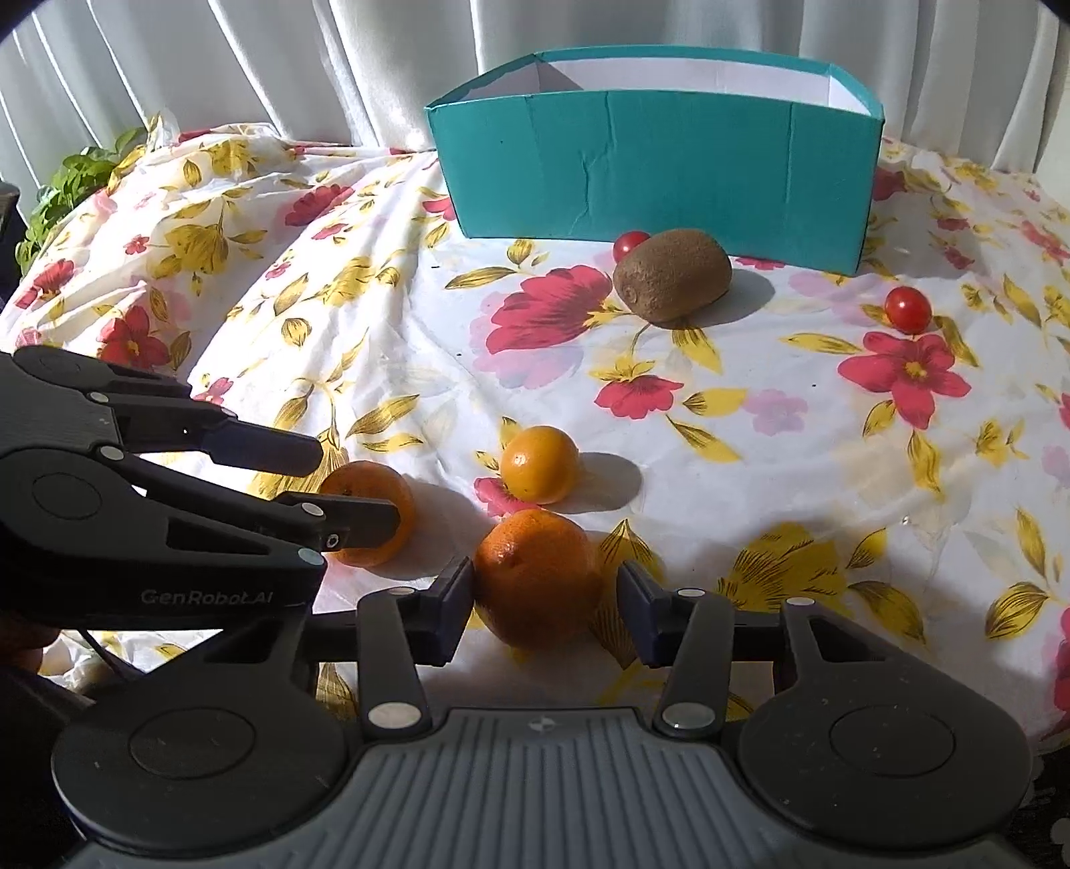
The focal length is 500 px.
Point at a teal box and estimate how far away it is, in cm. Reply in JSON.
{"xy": [756, 149], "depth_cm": 22.3}
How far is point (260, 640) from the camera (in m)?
0.074
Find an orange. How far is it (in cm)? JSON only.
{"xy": [540, 586], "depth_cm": 13.0}
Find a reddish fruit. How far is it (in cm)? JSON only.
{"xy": [908, 309], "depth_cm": 21.4}
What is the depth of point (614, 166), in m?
0.266
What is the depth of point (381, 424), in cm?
24.7
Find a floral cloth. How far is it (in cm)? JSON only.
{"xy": [774, 448], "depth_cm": 20.0}
